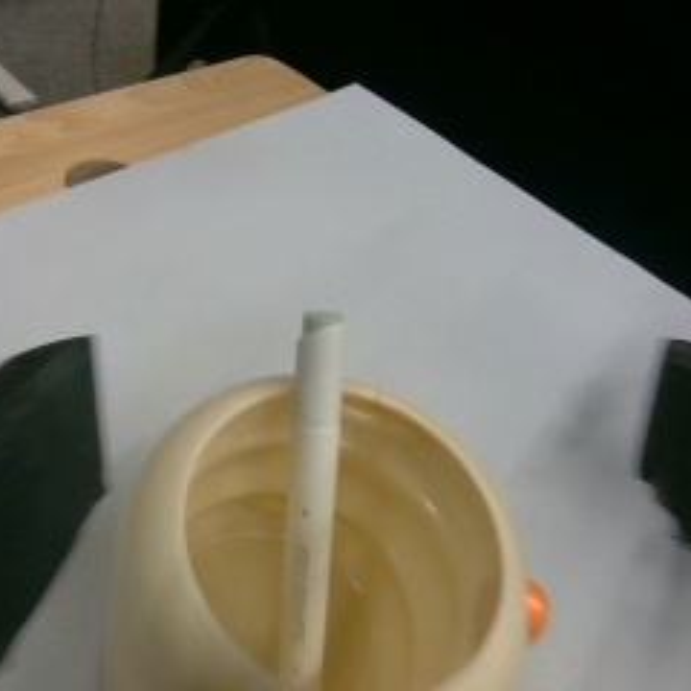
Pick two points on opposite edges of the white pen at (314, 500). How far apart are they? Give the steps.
Real span ≈ 1.2 cm
Edge pixels: (287, 499), (336, 502)
Span in the image = √((336 − 287)² + (502 − 499)²) = 49 px
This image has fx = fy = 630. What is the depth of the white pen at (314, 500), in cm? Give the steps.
Distance from the camera = focal length × real span / span in the image = 630 × 1.2 / 49 = 15.4 cm
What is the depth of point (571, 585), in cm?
26.8
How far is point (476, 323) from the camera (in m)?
0.367
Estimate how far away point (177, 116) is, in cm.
45.7
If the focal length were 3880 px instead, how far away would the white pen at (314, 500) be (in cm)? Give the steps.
Distance from the camera = focal length × real span / span in the image = 3880 × 1.2 / 49 = 95.0 cm
